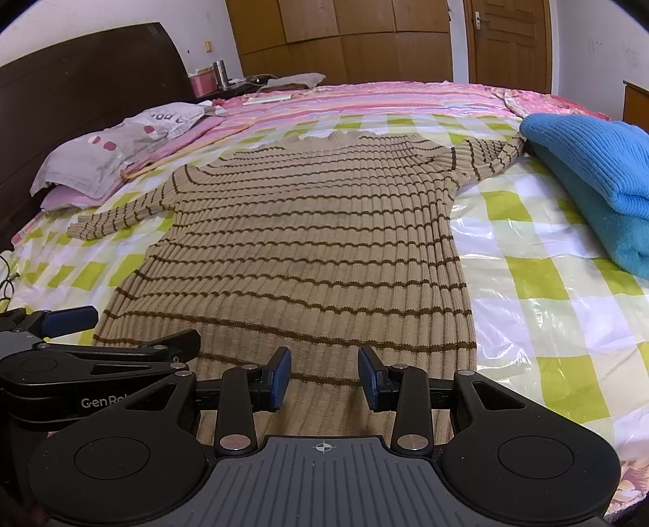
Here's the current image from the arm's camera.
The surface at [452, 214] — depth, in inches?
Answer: 12.0 in.
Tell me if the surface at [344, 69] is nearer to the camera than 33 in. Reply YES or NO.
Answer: NO.
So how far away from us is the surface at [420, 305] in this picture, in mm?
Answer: 215 mm.
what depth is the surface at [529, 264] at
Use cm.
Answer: 24.0 cm.
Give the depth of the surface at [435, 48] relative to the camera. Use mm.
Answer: 1693 mm.
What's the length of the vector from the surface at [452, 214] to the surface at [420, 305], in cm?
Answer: 14.5 cm.
